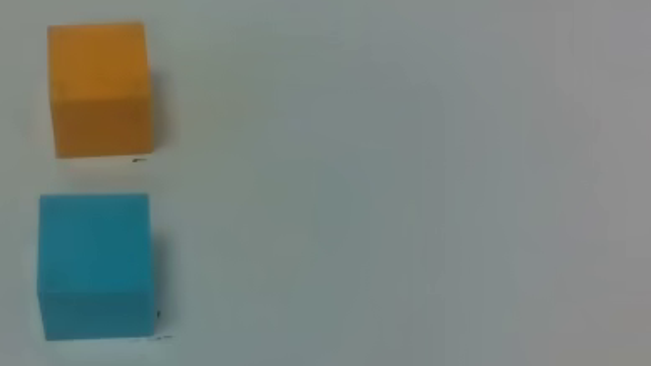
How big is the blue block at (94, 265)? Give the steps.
Real size ≈ 5.4 cm
Edges: (93, 196), (97, 338)
Apparent size = √((97 - 93)² + (338 - 196)²) = 142 px
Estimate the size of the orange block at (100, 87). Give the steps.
Real size ≈ 5.4 cm
Edges: (98, 26), (103, 154)
Apparent size = √((103 - 98)² + (154 - 26)²) = 128 px
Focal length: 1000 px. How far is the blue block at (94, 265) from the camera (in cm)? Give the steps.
Distance = focal length · real size / apparent size = 1000 · 5.4 / 142 = 38.0 cm
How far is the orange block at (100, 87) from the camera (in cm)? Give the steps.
Distance = focal length · real size / apparent size = 1000 · 5.4 / 128 = 42.2 cm
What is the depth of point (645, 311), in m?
0.390
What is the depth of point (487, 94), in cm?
46.1
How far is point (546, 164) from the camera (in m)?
0.435
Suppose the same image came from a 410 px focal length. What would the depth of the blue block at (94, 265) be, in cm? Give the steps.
Distance = focal length · real size / apparent size = 410 · 5.4 / 142 = 15.6 cm
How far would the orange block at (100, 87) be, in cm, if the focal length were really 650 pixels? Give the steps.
Distance = focal length · real size / apparent size = 650 · 5.4 / 128 = 27.4 cm
